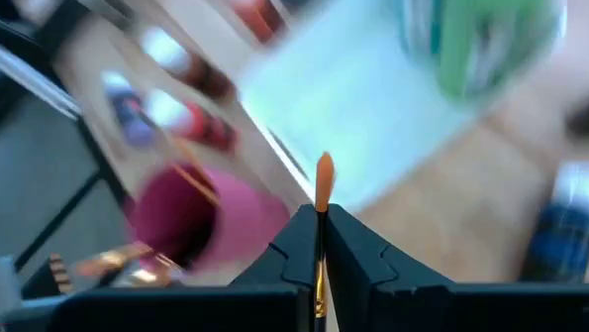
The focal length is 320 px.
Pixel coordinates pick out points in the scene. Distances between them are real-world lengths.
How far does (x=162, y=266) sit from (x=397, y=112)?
22.7cm

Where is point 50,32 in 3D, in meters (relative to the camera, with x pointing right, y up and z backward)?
(-0.375, 0.206, -0.494)

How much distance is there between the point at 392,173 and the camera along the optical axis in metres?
0.282

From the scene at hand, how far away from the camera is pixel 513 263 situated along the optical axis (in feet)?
0.791

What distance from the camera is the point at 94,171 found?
161.1 centimetres

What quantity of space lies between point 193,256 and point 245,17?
21.9 cm

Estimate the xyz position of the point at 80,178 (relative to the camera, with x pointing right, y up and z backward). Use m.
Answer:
(-1.093, -0.066, -1.644)

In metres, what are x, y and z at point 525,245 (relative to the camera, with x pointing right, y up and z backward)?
(0.174, -0.060, -0.240)

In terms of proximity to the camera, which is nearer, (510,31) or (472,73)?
(510,31)

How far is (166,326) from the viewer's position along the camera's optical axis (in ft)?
0.114

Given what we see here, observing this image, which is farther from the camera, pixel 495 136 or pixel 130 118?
pixel 130 118

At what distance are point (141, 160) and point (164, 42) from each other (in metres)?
0.172

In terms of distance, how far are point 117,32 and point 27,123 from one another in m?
1.963

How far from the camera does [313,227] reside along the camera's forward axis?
0.280 ft

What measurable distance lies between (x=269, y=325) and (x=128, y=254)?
0.195 metres

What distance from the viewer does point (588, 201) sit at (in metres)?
0.209

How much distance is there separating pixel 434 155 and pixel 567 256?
113 mm

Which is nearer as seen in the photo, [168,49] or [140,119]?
[168,49]

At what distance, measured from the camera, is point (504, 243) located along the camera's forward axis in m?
0.245

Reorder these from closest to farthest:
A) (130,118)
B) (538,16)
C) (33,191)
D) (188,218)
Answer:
(538,16), (188,218), (130,118), (33,191)

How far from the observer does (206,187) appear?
0.205m

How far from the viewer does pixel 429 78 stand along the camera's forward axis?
0.287 meters

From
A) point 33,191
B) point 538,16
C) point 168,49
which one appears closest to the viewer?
point 538,16
